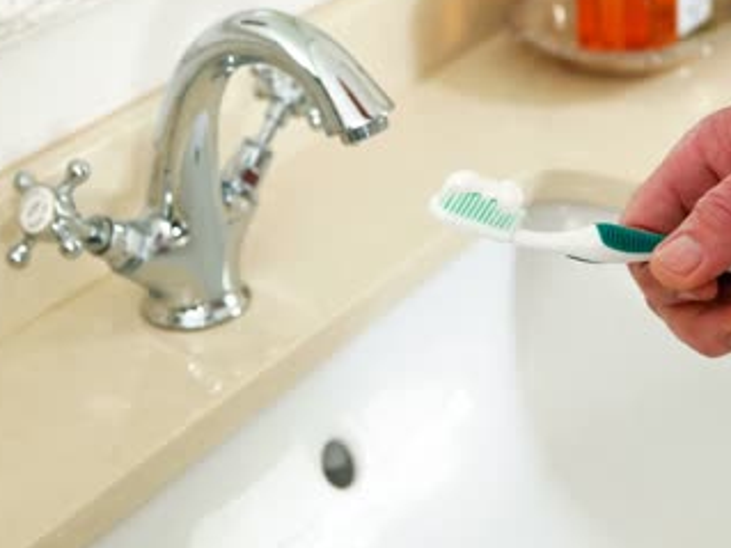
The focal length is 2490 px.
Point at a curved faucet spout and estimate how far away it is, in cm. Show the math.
Position in the image: (195, 175)
Opposite edges: (113, 267), (333, 42)
Span in the image = √((333 − 113)² + (267 − 42)²) = 315 px
True span ≈ 15.7 cm
Distance from the camera = focal length × true span ÷ span in the image = 2490 × 15.7 ÷ 315 = 124.1 cm
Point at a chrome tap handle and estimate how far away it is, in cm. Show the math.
Position in the image: (51, 214)
Opposite edges: (21, 267), (76, 159)
Span in the image = √((76 − 21)² + (267 − 159)²) = 121 px
True span ≈ 5.9 cm
Distance from the camera = focal length × true span ÷ span in the image = 2490 × 5.9 ÷ 121 = 121.4 cm
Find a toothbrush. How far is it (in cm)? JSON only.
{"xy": [583, 241], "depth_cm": 113.0}
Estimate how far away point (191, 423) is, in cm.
120.0
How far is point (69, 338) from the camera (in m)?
1.273
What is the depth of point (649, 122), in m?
1.462
